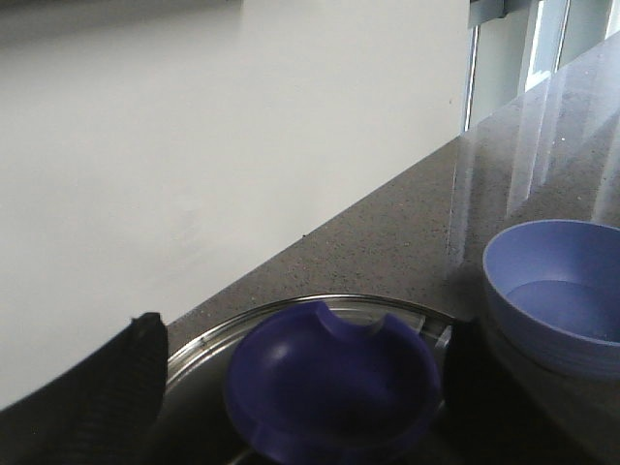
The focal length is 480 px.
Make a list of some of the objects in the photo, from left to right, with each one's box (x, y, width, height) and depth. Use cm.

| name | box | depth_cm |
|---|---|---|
| dark metal bowl | [140, 294, 312, 171] | 19.2 |
| dark blue plastic object | [225, 301, 214, 164] | 14.1 |
| dark blue plastic object | [483, 220, 137, 159] | 42.5 |

